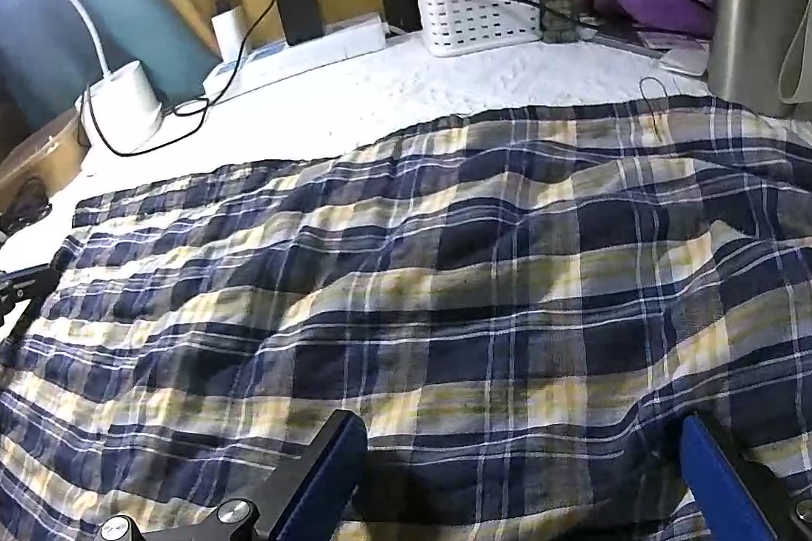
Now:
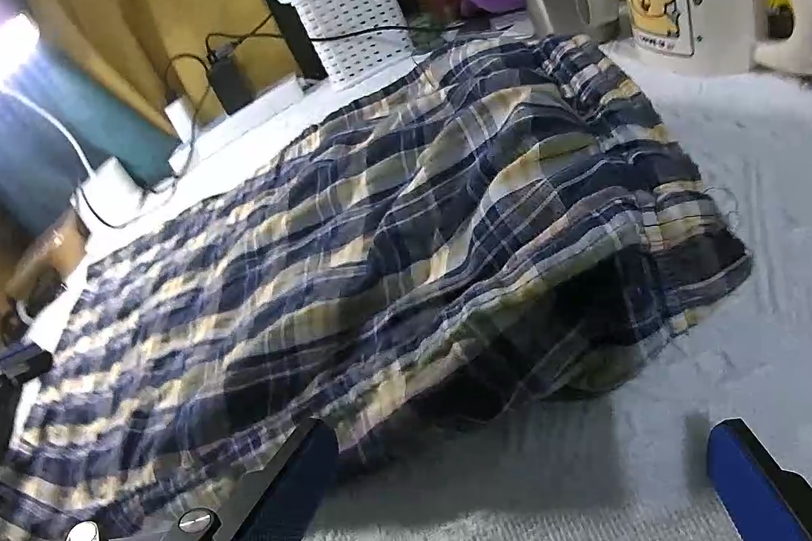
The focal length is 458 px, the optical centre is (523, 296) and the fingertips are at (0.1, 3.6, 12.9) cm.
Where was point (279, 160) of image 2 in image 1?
[395, 150]
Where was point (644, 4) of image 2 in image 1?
out of view
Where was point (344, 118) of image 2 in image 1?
[508, 125]
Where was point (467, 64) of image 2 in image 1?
[739, 147]
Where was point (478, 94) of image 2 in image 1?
[766, 210]
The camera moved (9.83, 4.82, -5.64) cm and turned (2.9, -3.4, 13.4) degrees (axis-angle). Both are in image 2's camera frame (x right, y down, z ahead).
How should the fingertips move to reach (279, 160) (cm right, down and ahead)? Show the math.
Match in image 1: (395, 150)
Lens distortion: too large to triangulate
Estimated depth: about 26.6 cm
Right of the camera: about -16.3 cm
Down from the camera: about -9.1 cm
From the fingertips = (right, down, depth) - fingertips = (-16.3, -9.1, 26.6) - (0.1, 3.6, 12.9) = (-16.4, -12.7, 13.7) cm
If I closed now, would that point be between the fingertips? no
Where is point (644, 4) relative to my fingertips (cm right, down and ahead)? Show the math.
Match in image 1: out of view, so can't triangulate
Estimated depth: about 23.3 cm
Right of the camera: about 7.5 cm
Down from the camera: about -18.0 cm
From the fingertips = (right, down, depth) - fingertips = (7.5, -18.0, 23.3) - (0.1, 3.6, 12.9) = (7.4, -21.6, 10.4) cm
If I closed now, would that point be between the fingertips? no
